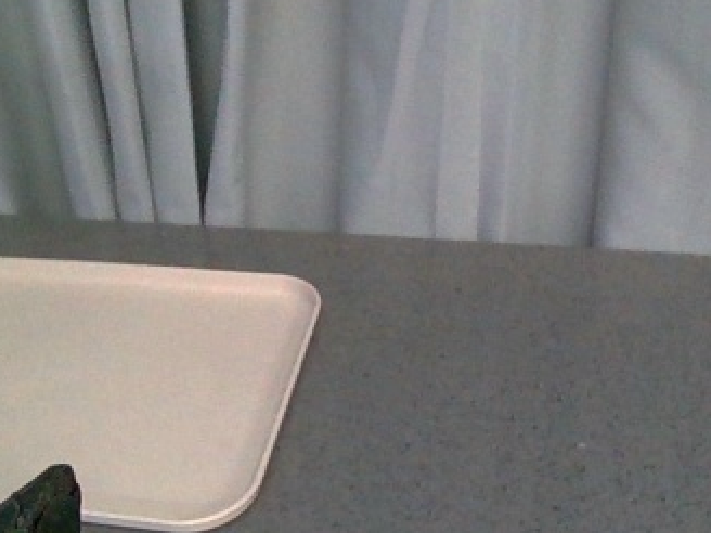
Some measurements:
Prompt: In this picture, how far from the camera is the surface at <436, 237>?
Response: 66.3cm.

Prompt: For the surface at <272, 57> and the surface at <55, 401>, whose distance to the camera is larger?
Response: The surface at <272, 57>.

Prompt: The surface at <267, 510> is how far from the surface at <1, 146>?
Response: 43.0cm.

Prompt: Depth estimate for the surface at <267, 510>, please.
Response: 42.6cm.

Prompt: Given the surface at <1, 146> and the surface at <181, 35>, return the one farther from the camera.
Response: The surface at <1, 146>.

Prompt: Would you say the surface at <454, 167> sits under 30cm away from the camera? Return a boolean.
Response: False

